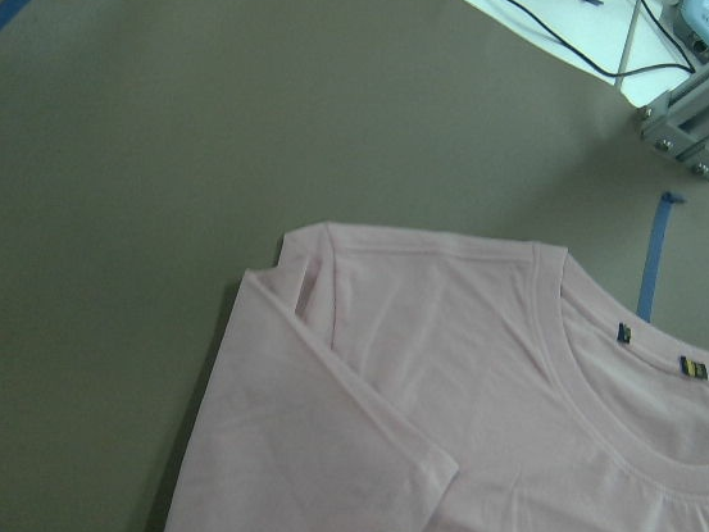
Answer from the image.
what depth is the point at <348, 510> at
Measure in centimetres. Use a full sentence.
Answer: The camera is separated from the point at <348, 510> by 27.2 cm.
camera to the point at <425, 507> distance pls
Measure in centimetres. Use a full sentence.
Answer: The range from the camera to the point at <425, 507> is 28.3 cm.
Check if the point at <671, 433> is closer to camera than the point at <31, 224>.
Answer: no
Work out how far the point at <332, 418> is from the camera's viewpoint. Measure in centimetres. Use a full sentence.
Answer: The range from the camera to the point at <332, 418> is 29.0 cm.
Tell me the distance between the point at <348, 510> and the point at <18, 5>. Measure in centimetres. Use a full sentence.
Answer: The actual distance between the point at <348, 510> and the point at <18, 5> is close to 32.2 cm.
Let me know the depth of the point at <18, 5>. Measure in centimetres. Use a full sentence.
Answer: The depth at the point at <18, 5> is 33.0 cm.
